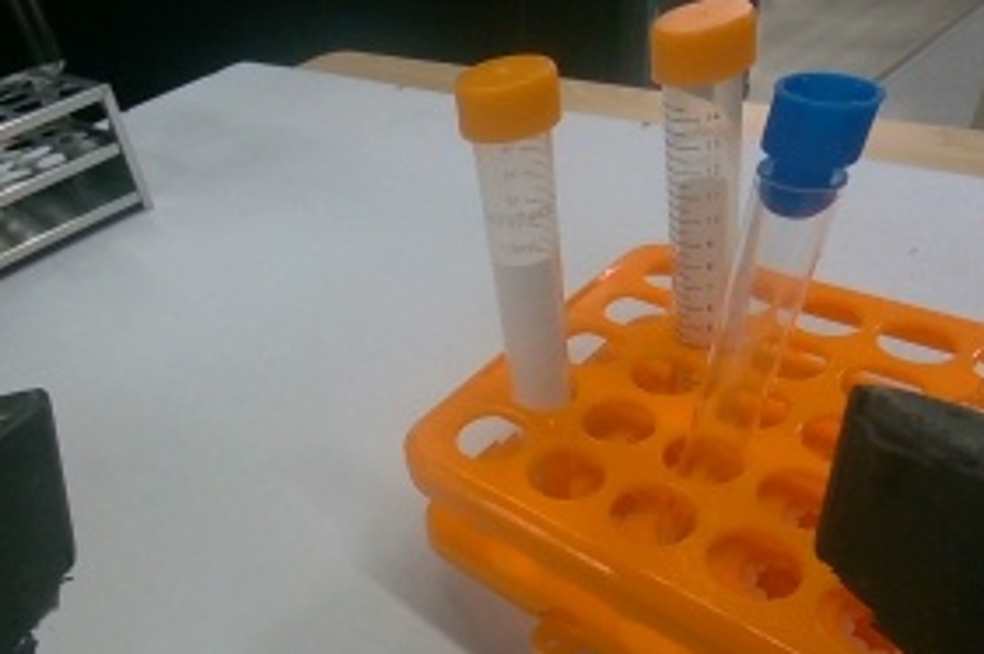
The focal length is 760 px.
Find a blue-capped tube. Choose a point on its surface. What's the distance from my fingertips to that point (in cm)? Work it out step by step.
Where the fingertips would meet: pixel (447, 478), depth: about 11.2 cm
Blue-capped tube: pixel (824, 106), depth: about 11.7 cm
Forward = object depth - fingertip depth = 11.7 - 11.2 = 0.5 cm
Right of the fingertips: about 5.9 cm
Down from the fingertips: about -5.7 cm
Distance = sqrt(forward^2 + right^2 + down^2) = sqrt(0.5^2 + 5.9^2 + (-5.7)^2) = 8.2 cm
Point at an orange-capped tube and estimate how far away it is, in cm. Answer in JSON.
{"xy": [509, 85], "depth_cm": 14.6}
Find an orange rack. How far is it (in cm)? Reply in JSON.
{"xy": [660, 564], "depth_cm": 15.4}
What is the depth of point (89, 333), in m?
0.358
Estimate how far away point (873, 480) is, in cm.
7.5
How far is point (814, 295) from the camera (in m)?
0.215
